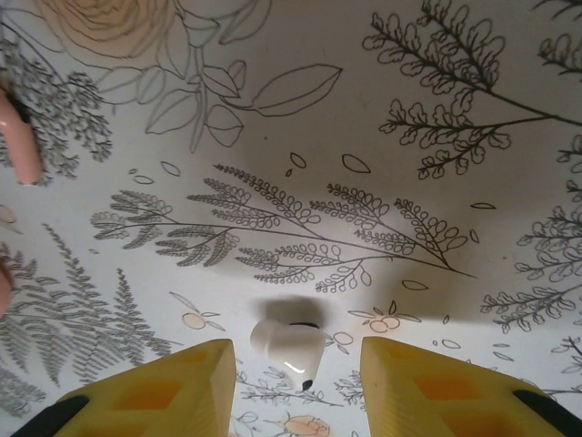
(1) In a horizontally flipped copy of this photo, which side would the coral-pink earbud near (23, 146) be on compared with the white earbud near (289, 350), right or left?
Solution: right
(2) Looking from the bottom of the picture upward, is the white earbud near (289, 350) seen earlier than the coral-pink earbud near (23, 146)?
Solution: yes
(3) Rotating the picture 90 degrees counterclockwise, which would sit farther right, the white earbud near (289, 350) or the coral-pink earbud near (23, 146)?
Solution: the white earbud
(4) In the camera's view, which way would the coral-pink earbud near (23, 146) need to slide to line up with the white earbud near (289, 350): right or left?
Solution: right
